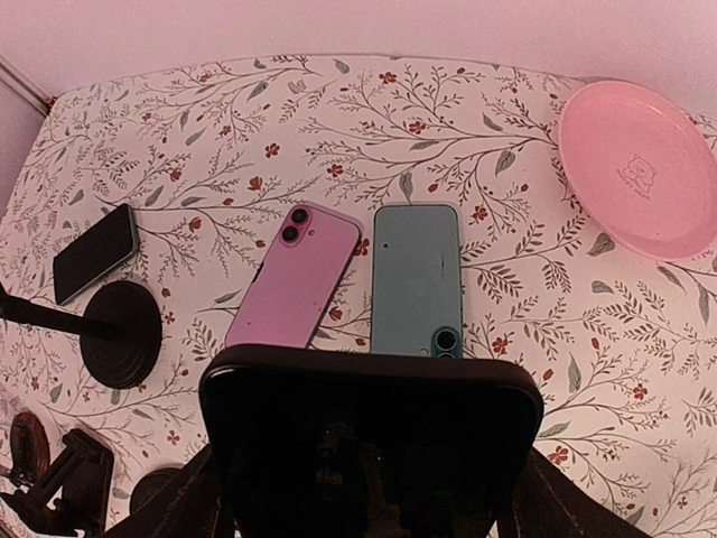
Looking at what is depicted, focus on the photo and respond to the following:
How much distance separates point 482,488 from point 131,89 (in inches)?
23.92

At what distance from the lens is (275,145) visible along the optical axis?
1.216 ft

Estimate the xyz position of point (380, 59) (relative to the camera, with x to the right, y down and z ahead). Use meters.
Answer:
(0.023, -0.231, 0.385)

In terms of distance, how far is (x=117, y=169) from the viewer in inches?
15.91

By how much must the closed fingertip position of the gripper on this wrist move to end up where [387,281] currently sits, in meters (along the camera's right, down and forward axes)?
(0.020, -0.040, 0.209)

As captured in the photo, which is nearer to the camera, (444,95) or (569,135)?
(569,135)

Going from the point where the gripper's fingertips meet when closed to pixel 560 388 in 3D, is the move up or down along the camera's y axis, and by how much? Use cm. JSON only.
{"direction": "down", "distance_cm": 4.5}

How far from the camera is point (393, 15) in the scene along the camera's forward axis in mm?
332

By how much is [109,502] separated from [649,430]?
0.53 metres

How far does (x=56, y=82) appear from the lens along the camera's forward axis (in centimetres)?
47.0

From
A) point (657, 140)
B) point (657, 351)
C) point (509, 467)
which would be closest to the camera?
point (509, 467)

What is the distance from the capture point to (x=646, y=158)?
0.30m

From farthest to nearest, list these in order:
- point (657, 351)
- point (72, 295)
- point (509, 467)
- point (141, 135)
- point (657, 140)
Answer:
1. point (141, 135)
2. point (72, 295)
3. point (657, 140)
4. point (657, 351)
5. point (509, 467)

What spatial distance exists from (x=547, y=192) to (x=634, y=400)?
201 millimetres

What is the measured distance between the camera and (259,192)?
357mm

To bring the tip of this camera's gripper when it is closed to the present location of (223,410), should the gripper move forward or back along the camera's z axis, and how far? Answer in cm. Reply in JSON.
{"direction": "back", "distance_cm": 2.5}

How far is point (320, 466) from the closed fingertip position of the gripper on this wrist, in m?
0.03

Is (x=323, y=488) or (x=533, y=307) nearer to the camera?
(x=323, y=488)

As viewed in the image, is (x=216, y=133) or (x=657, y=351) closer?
(x=657, y=351)

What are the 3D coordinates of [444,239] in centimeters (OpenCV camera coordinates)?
(6.9, -2.3, 30.8)

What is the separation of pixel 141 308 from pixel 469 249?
31.0 cm

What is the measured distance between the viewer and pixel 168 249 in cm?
35.6

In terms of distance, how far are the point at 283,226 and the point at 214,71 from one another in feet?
0.86

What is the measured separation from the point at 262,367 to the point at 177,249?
0.34m

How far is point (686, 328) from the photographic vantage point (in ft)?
0.84

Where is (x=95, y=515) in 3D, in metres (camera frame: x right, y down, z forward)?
(-0.280, 0.262, 0.277)

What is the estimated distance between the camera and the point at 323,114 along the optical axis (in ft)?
1.22
